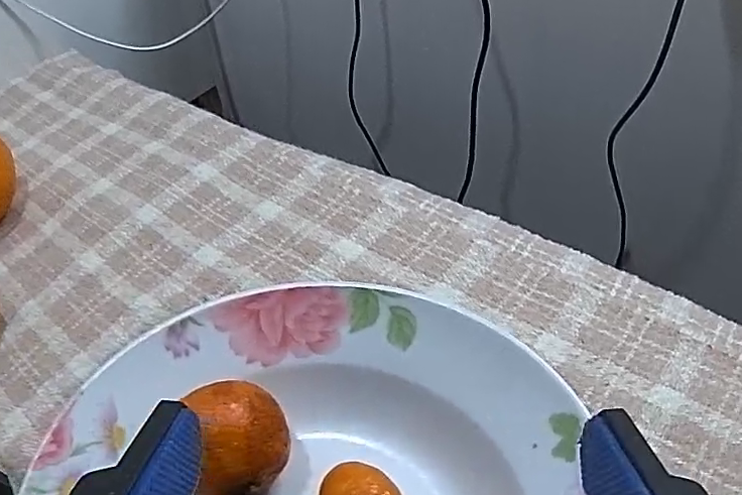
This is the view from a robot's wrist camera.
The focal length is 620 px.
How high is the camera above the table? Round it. The camera is at 19 centimeters.
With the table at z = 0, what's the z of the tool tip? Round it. The tips are 7 centimeters up.
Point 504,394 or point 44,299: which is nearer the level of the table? It's point 44,299.
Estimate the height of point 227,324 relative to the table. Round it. Its height is 3 centimeters.
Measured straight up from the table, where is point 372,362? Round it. It's 2 centimeters up.
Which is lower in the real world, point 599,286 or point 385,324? It's point 599,286.
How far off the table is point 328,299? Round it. Its height is 3 centimeters.
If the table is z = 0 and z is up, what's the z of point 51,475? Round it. It's 3 centimeters up.
